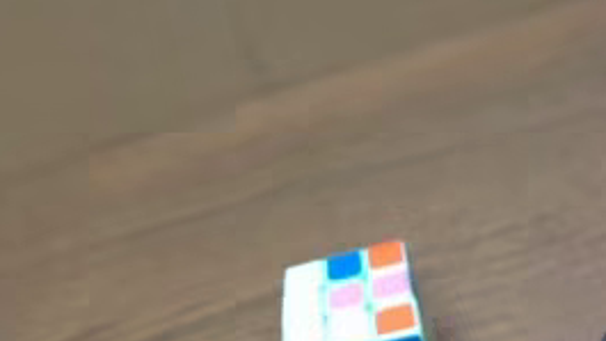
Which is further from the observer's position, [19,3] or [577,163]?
[19,3]

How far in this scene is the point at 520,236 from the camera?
39.3 cm

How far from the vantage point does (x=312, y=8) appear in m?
0.600

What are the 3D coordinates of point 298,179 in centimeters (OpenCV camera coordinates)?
(-0.4, 0.5, 51.0)

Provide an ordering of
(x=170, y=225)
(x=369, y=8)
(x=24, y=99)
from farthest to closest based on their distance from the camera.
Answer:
(x=24, y=99)
(x=369, y=8)
(x=170, y=225)

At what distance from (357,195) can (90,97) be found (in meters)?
0.298

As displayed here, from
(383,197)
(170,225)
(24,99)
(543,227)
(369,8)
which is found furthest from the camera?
(24,99)

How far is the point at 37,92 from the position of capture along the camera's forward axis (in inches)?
25.52

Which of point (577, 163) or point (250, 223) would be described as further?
point (250, 223)

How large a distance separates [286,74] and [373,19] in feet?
0.285

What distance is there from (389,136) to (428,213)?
9.8 cm

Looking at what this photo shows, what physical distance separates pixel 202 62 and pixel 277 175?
157 mm

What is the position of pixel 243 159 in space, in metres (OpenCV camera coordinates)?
(-0.046, -0.009, 0.562)

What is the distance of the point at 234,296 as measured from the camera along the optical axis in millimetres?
434

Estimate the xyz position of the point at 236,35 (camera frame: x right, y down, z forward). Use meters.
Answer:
(-0.056, -0.113, 0.614)

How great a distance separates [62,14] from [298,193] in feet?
0.893

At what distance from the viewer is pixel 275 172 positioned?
52.9 centimetres

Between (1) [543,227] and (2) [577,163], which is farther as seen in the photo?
(2) [577,163]

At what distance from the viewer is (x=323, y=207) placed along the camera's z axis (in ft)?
1.557

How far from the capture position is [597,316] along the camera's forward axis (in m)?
0.337

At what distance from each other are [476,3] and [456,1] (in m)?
0.016

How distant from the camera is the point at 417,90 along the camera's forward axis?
555 millimetres

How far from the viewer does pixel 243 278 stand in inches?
17.44
